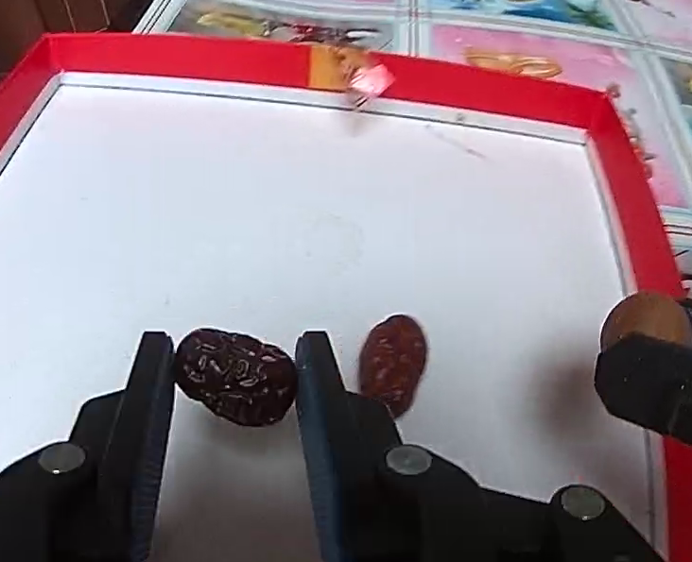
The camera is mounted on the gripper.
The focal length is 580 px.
From the viewpoint of this photo, the point at (642, 449) is 16.5 cm away.
The distance between the lens and the point at (394, 148) is 23.4 cm.
The distance from the camera to the point at (44, 77) is 22.8 cm.
